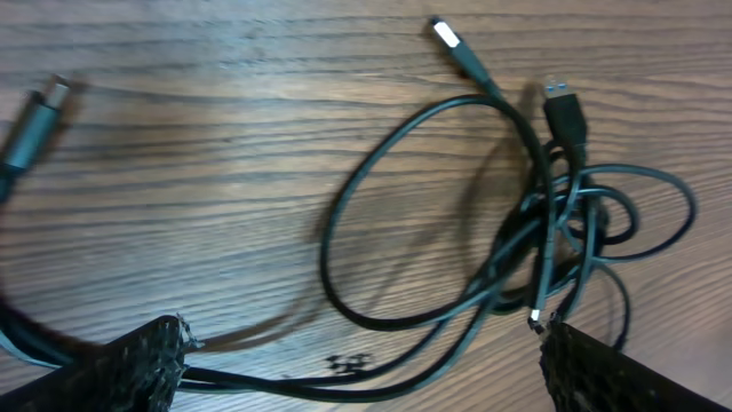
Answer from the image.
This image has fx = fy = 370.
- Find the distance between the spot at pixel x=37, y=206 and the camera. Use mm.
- Approximately 128 mm
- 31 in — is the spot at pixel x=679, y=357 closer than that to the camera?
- Yes
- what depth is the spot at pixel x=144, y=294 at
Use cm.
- Approximately 14.9 cm
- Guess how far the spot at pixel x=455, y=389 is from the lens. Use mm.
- Approximately 243 mm
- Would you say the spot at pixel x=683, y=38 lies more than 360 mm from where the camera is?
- No
